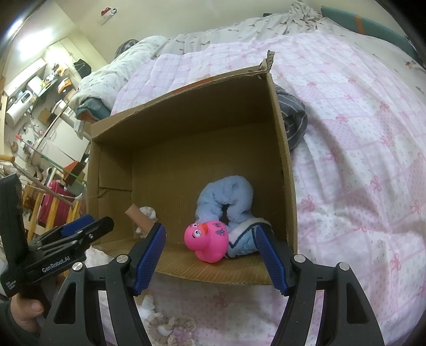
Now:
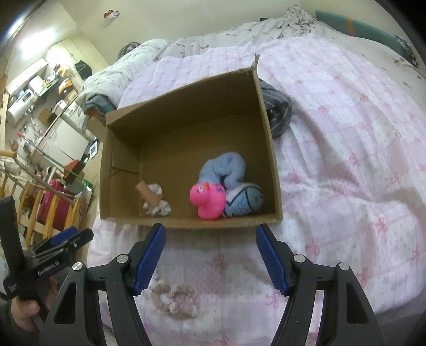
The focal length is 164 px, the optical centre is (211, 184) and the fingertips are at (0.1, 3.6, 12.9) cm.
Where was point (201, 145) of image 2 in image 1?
[200, 162]
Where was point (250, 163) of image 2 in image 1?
[258, 189]
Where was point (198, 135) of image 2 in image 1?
[196, 149]
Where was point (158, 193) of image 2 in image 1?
[152, 217]
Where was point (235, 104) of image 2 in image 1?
[242, 113]
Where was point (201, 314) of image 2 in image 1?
out of view
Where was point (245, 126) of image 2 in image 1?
[254, 140]
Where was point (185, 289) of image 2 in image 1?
[183, 322]
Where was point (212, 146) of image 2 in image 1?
[214, 164]
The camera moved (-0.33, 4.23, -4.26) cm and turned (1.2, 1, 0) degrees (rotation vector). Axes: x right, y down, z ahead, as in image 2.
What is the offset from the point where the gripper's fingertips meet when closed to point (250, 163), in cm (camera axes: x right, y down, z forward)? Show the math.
In image 1: (258, 189)
Lens distortion: small
Corrected for the turn = (258, 189) rotated by (-1.2, -1, 0) degrees = (255, 192)
Shift in y = 192 - 163 = 29 px
Pixels from centre = 192 - 184 = 8 px
Depth = (focal length · move down - pixels from centre · move ahead) / shift = (164 · 4.23 - 8 · (-4.26)) / 29 = (693.72 - (-34.08)) / 29 = 727.8 / 29 = 25.1 cm
Right of the camera ≈ 6.1 cm
Down from the camera ≈ -3.3 cm
Offset = (right, down, depth) - fingertips = (6.1, -3.3, 25.1) - (0.1, 3.6, 12.9) = (6.0, -6.9, 12.2) cm
Between the fingers? no
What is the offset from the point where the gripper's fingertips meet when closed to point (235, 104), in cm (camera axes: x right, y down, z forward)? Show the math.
In image 1: (242, 113)
Lens distortion: too large to triangulate
Depth by eye ≈ 23.6 cm
Right of the camera ≈ 3.8 cm
Down from the camera ≈ -12.7 cm
Offset = (right, down, depth) - fingertips = (3.8, -12.7, 23.6) - (0.1, 3.6, 12.9) = (3.7, -16.3, 10.7) cm
Between the fingers? no
